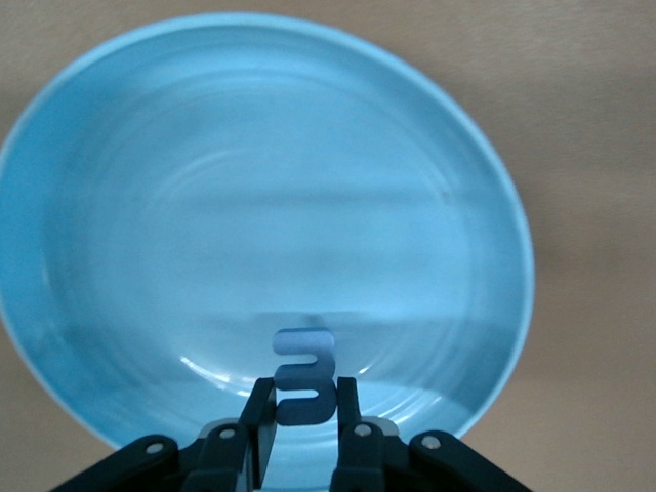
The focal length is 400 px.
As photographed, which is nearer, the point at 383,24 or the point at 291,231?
the point at 383,24

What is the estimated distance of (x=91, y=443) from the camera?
213 mm

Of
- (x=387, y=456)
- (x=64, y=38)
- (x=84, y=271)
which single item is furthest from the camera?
(x=84, y=271)

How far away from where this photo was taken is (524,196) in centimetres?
15.0

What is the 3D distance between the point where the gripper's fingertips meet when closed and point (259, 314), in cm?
4.1

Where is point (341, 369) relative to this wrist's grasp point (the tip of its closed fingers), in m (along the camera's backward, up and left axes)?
(-0.014, 0.009, -0.015)

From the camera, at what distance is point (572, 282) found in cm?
16.3

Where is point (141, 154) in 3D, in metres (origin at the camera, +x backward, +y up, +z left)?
(-0.143, 0.035, 0.068)

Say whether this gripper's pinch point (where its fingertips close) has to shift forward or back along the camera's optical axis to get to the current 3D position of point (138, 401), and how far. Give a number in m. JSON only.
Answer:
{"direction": "forward", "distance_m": 0.020}

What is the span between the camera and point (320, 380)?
0.492 feet

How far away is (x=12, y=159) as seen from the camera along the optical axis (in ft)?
0.411

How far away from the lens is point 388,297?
0.538 feet

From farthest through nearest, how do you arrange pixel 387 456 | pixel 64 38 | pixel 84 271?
pixel 84 271 > pixel 64 38 > pixel 387 456

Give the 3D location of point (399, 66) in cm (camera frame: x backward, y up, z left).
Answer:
(-11.4, 5.3, -2.0)

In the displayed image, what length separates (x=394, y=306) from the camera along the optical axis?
16.5 centimetres

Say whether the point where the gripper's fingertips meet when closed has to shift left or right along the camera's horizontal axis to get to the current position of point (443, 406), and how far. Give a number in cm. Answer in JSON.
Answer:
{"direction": "right", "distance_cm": 5.9}

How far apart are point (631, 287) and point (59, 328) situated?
237 millimetres

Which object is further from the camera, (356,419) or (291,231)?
(291,231)

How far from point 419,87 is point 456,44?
0.029 m

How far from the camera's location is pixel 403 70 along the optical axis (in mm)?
114

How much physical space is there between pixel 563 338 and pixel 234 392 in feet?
0.497

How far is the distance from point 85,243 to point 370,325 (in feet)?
0.393

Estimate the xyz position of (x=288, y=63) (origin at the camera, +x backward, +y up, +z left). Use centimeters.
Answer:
(-12.3, 5.8, 1.3)

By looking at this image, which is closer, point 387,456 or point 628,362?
point 387,456

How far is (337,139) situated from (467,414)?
0.123 m

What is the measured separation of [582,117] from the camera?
5.41 inches

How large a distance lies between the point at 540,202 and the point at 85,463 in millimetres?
266
